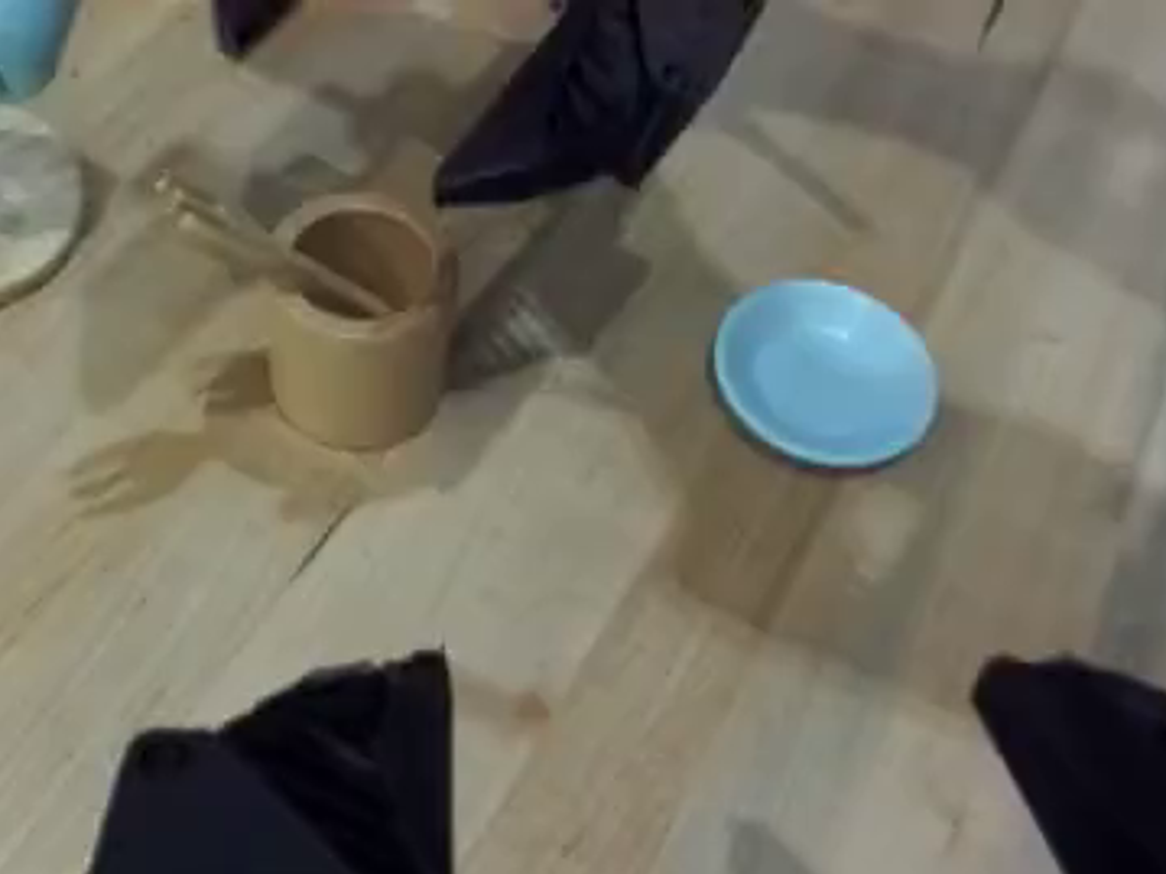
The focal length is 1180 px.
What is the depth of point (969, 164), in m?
0.480
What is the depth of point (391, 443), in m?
0.393
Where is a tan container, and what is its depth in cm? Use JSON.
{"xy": [352, 362], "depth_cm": 35.1}
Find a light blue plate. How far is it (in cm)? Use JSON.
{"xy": [823, 362], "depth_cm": 42.2}
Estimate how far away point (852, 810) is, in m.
0.350
